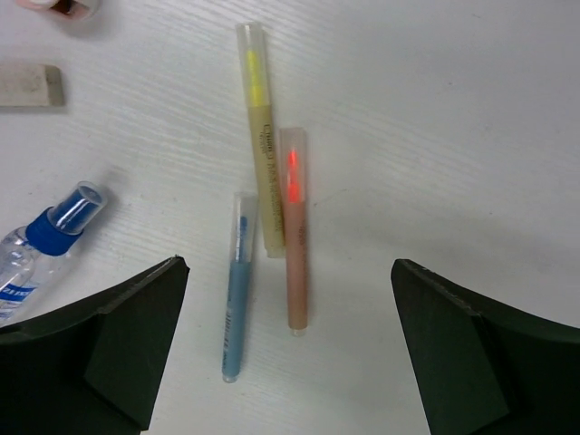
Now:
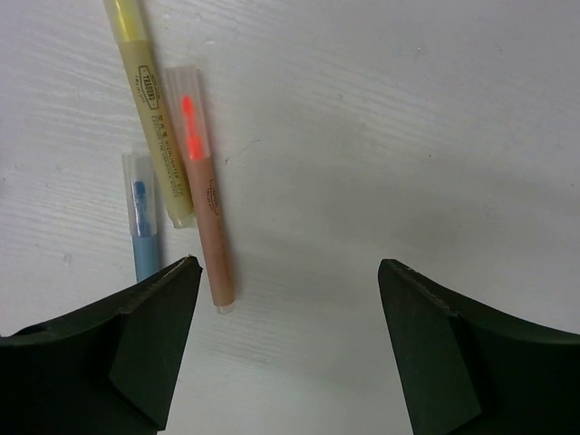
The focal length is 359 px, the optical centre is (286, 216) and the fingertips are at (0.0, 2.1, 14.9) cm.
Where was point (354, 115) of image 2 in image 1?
[428, 175]
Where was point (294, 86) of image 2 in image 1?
[380, 149]
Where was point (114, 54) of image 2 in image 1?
[239, 114]
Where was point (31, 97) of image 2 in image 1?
[165, 141]
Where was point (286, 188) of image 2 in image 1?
[363, 231]
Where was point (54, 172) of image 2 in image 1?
[171, 203]
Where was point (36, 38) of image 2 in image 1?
[179, 98]
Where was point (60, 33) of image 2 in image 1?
[199, 95]
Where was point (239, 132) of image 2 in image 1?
[329, 182]
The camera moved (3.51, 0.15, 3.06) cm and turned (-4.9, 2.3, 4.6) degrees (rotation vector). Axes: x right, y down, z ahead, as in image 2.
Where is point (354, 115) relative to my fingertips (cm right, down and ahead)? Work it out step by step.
Match in image 1: (428, 175)
Lens distortion: small
Corrected for the turn = (428, 175) rotated by (4.9, -2.3, -4.6) degrees = (409, 134)
Shift in x = 409 - 354 = 55 px
Pixels from centre = 409 - 286 = 123 px
Depth = (focal length * move right - pixels from centre * move ahead) / shift = (359 * 3.51 - 123 * 3.06) / 55 = (1260.09 - 376.38) / 55 = 883.71 / 55 = 16.1 cm
Right of the camera = (x - centre x) * depth / focal length = (354 - 286) * 16.1 / 359 = 3.0 cm
Down from the camera = (y - centre y) * depth / focal length = (115 - 216) * 16.1 / 359 = -4.5 cm
From the fingertips = (right, down, depth) - fingertips = (3.0, -4.5, 16.1) - (0.0, 2.1, 14.9) = (3.0, -6.6, 1.2) cm
Would the fingertips close on that exact spot? no
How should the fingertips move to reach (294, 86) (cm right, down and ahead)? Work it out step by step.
Match in image 1: (380, 149)
Lens distortion: small
Corrected for the turn = (380, 149) rotated by (4.9, -2.3, -4.6) degrees = (360, 111)
Shift in x = 360 - 294 = 66 px
Pixels from centre = 360 - 286 = 74 px
Depth = (focal length * move right - pixels from centre * move ahead) / shift = (359 * 3.51 - 74 * 3.06) / 66 = (1260.09 - 226.44) / 66 = 1033.65 / 66 = 15.7 cm
Right of the camera = (x - centre x) * depth / focal length = (294 - 286) * 15.7 / 359 = 0.3 cm
Down from the camera = (y - centre y) * depth / focal length = (86 - 216) * 15.7 / 359 = -5.7 cm
From the fingertips = (right, down, depth) - fingertips = (0.3, -5.7, 15.7) - (0.0, 2.1, 14.9) = (0.3, -7.8, 0.8) cm
Would the fingertips close on that exact spot? no
